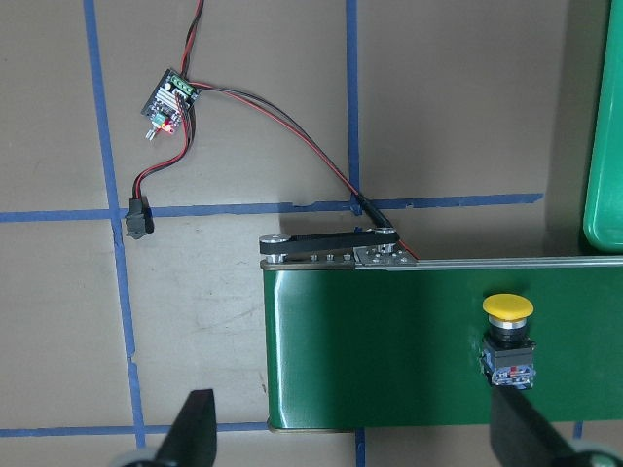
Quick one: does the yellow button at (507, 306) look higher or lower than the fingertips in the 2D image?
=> Higher
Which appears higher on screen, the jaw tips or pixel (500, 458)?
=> The jaw tips
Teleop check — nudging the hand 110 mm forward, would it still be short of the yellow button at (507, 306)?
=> Yes
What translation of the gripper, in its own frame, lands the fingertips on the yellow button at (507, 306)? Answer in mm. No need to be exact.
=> right by 147, down by 27, forward by 216
